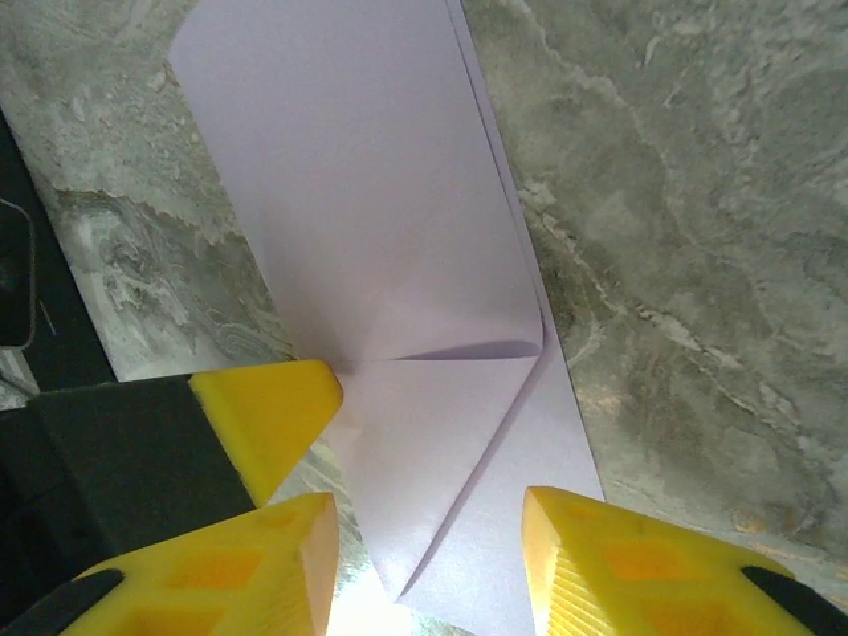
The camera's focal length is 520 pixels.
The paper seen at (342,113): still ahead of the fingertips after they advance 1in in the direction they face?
Yes.

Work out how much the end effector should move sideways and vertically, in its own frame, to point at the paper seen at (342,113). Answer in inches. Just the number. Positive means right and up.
-0.8, 2.5

